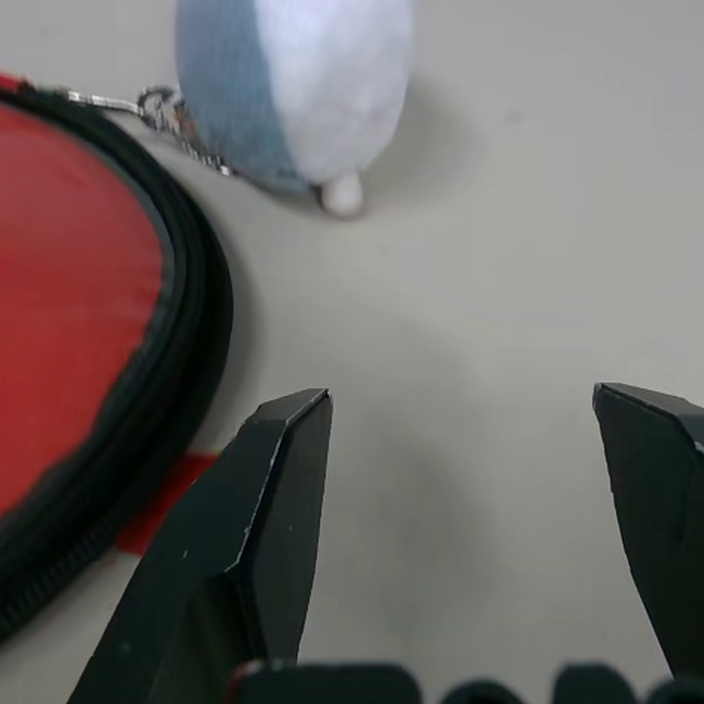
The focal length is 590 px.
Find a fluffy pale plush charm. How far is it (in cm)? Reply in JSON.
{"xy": [293, 75], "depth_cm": 14.4}
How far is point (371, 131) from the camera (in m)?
0.17
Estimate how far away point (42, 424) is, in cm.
11.9
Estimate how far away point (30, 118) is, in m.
0.17
